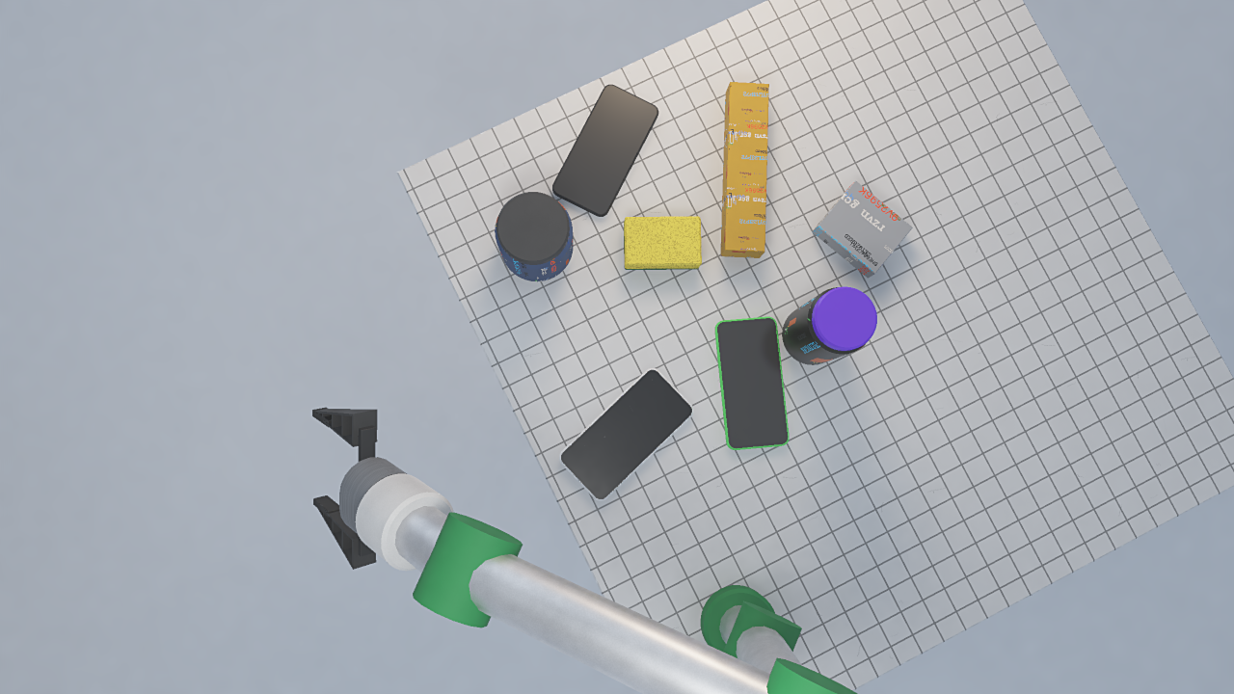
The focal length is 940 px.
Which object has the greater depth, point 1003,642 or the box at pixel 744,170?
Looking at point 1003,642 and the box at pixel 744,170, the one further back is point 1003,642.
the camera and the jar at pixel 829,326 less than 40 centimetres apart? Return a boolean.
false
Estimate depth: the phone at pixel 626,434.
In this image, the depth of the phone at pixel 626,434 is roughly 106.7 centimetres.
